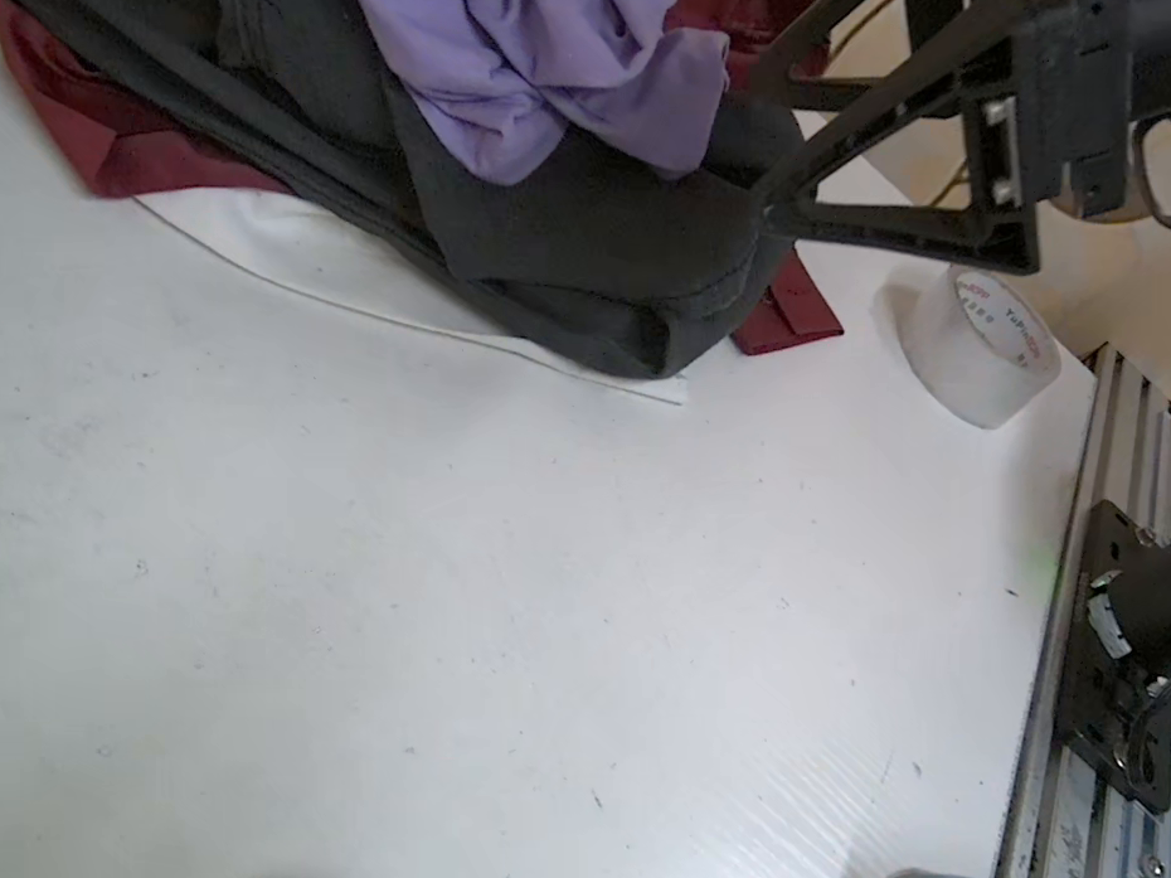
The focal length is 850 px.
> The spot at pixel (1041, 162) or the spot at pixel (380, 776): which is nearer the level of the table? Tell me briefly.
It's the spot at pixel (380, 776).
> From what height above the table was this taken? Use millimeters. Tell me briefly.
It's 273 mm up.
